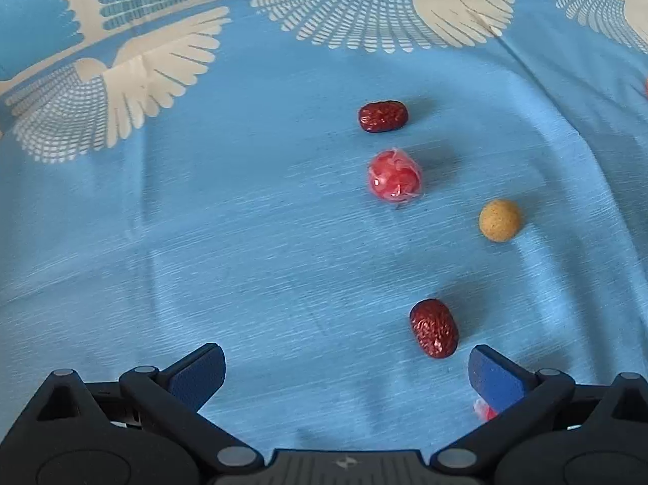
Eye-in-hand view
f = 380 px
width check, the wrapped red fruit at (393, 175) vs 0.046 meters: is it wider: no
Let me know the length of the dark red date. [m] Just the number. 0.032
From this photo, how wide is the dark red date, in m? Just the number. 0.022
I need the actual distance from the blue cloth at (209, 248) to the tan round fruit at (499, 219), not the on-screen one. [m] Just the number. 0.172
